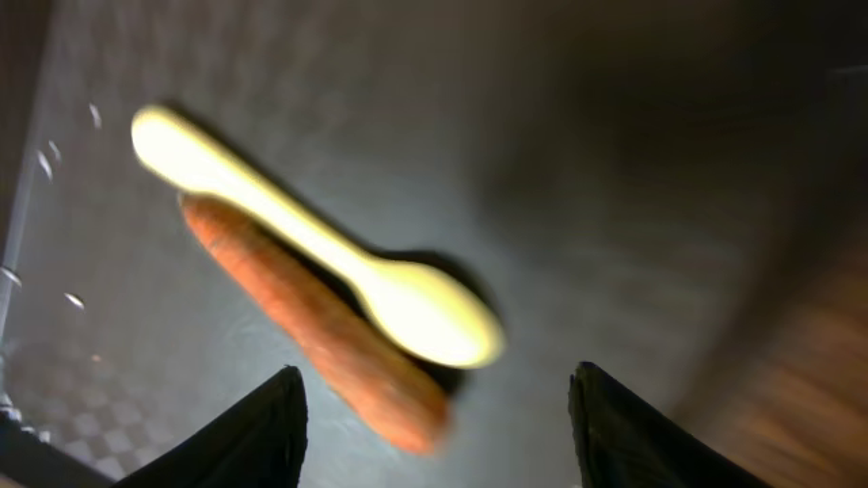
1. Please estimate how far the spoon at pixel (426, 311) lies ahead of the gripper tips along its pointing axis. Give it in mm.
66
